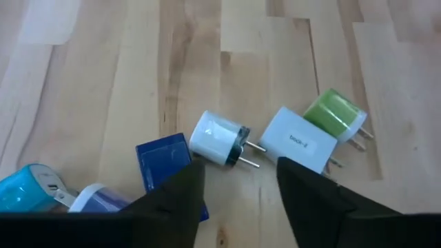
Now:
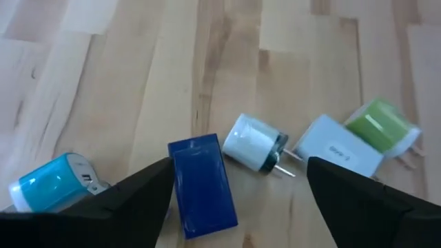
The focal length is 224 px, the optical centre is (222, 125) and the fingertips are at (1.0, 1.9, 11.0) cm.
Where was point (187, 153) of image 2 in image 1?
[155, 153]
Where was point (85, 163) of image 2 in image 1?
[51, 173]
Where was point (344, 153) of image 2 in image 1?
[302, 140]
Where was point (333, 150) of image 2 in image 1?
[293, 139]
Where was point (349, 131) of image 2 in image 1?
[307, 121]
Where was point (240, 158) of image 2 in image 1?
[206, 154]
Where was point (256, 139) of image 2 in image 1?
[220, 134]
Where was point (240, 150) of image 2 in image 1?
[206, 146]
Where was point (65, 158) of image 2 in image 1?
[29, 170]
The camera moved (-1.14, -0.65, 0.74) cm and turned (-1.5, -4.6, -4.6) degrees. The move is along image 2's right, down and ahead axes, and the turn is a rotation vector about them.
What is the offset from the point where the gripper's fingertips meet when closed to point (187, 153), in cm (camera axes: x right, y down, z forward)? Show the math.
Match in image 1: (155, 153)
Lens distortion: small
Without the rotation = (155, 153) rotated by (1.5, 4.6, 4.6) degrees = (173, 142)
Shift in x = 173 − 187 = -14 px
Pixels from centre = 173 − 222 = -49 px
Depth = (focal length × move right − pixels from centre × move ahead) / shift = (224 × (-1.14) − (-49) × 0.74) / (-14) = (-255.36 − (-36.26)) / (-14) = -219.1 / (-14) = 15.7 cm
Right of the camera = (x − centre x) × depth / focal length = (187 − 222) × 15.7 / 224 = -2.5 cm
Down from the camera = (y − centre y) × depth / focal length = (153 − 125) × 15.7 / 224 = 2.0 cm
From the fingertips = (right, down, depth) − fingertips = (-2.5, 2.0, 15.7) − (1.0, 1.9, 11.0) = (-3.5, 0.1, 4.7) cm
Would closing now pinch that exact spot? no
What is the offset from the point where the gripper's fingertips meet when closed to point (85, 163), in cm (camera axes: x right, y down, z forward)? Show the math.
Match in image 1: (51, 173)
Lens distortion: small
Without the rotation = (51, 173) rotated by (1.5, 4.6, 4.6) degrees = (76, 152)
Shift in y = 152 − 163 = -11 px
Pixels from centre = 152 − 125 = 27 px
Depth = (focal length × move down − pixels from centre × move ahead) / shift = (224 × (-0.65) − 27 × 0.74) / (-11) = (-145.6 − 19.98) / (-11) = -165.58 / (-11) = 15.1 cm
Right of the camera = (x − centre x) × depth / focal length = (85 − 222) × 15.1 / 224 = -9.2 cm
Down from the camera = (y − centre y) × depth / focal length = (163 − 125) × 15.1 / 224 = 2.6 cm
From the fingertips = (right, down, depth) − fingertips = (-9.2, 2.6, 15.1) − (1.0, 1.9, 11.0) = (-10.2, 0.7, 4.1) cm
Would closing now pinch that exact spot? no
